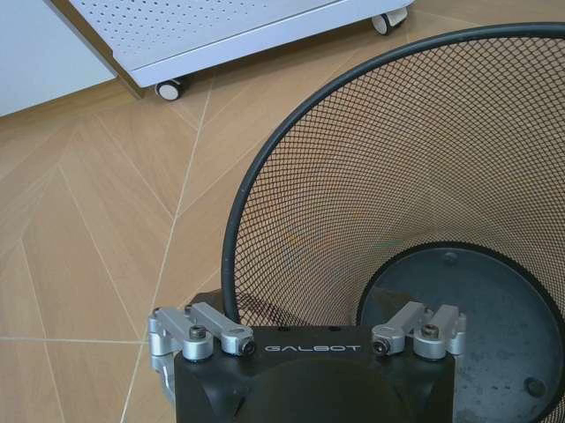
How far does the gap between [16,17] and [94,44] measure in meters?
0.12

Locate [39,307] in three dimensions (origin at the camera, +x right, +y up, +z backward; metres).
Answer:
(-0.422, -0.158, -0.596)

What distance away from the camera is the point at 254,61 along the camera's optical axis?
71.2 centimetres

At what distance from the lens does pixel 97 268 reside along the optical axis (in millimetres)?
591

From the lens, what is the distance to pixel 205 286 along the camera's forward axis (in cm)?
50.8

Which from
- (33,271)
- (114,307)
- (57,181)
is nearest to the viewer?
(114,307)

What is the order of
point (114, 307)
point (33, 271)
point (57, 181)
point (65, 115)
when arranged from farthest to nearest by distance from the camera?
point (65, 115) > point (57, 181) > point (33, 271) > point (114, 307)

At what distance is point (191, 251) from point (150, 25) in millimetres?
396

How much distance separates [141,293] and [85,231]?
0.683 ft

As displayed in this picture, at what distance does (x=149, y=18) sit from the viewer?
58.1cm

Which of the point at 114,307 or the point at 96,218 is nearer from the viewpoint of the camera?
the point at 114,307

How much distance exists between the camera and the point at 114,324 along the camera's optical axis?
52.6cm

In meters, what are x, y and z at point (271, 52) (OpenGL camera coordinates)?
(-0.024, 0.334, -0.706)

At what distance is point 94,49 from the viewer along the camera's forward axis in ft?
2.21

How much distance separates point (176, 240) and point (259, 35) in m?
0.38

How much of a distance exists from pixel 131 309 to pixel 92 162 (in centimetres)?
38.0

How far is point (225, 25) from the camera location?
587 mm

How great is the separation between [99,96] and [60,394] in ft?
2.19

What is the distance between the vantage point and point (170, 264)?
54.2cm

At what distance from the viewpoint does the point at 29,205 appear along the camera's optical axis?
2.460ft

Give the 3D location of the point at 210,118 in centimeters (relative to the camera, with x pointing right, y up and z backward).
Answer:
(-14.1, 19.0, -67.4)

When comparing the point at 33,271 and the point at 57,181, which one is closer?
the point at 33,271

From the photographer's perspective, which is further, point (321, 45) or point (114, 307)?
point (321, 45)
